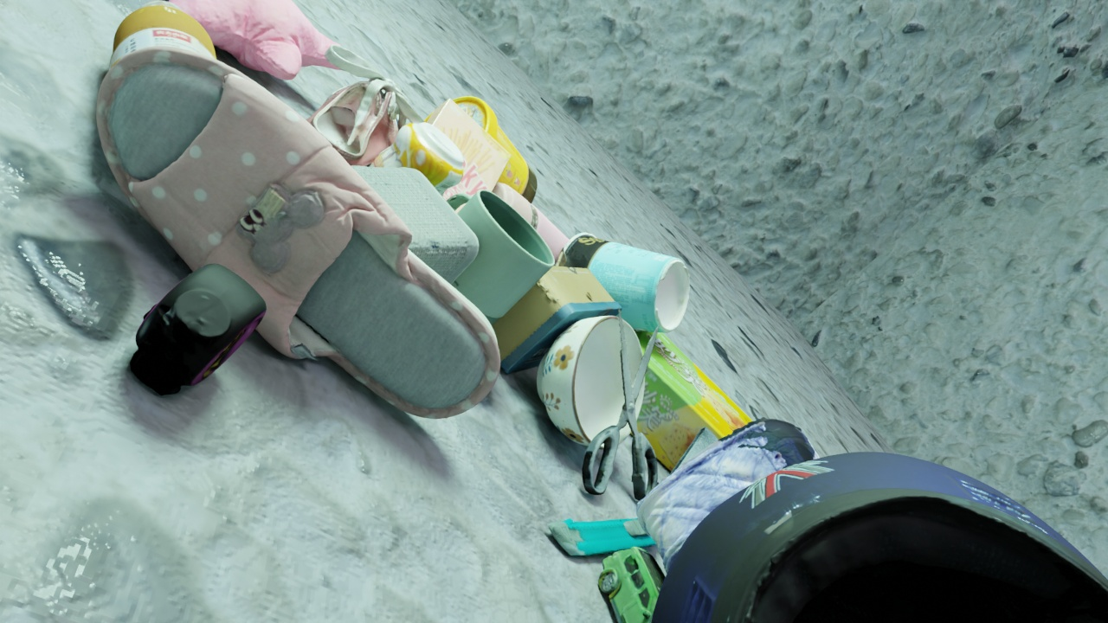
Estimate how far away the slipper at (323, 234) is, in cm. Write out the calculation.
Edges: (115, 61), (463, 412)
Real size across the view ≈ 28.1 cm
Size in pixels = √((463 - 115)² + (412 - 61)²) = 494 px
Focal length ≈ 790 px
Distance = focal length × real size / size in pixels = 790 × 28.1 / 494 = 44.9 cm
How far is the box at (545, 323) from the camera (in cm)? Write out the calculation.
Edges: (501, 368), (613, 298)
Real size across the view ≈ 12.3 cm
Size in pixels = √((613 - 501)² + (368 - 298)²) = 132 px
Distance = focal length × real size / size in pixels = 790 × 12.3 / 132 = 73.6 cm
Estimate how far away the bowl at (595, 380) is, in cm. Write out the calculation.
Edges: (587, 318), (587, 445)
Real size across the view ≈ 11.0 cm
Size in pixels = 445 - 318 = 127 px
Distance = focal length × real size / size in pixels = 790 × 11.0 / 127 = 68.4 cm
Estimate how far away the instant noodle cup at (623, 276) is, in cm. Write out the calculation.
Edges: (556, 263), (688, 300)
Real size across the view ≈ 14.7 cm
Size in pixels = √((688 - 556)² + (300 - 263)²) = 137 px
Distance = focal length × real size / size in pixels = 790 × 14.7 / 137 = 84.8 cm
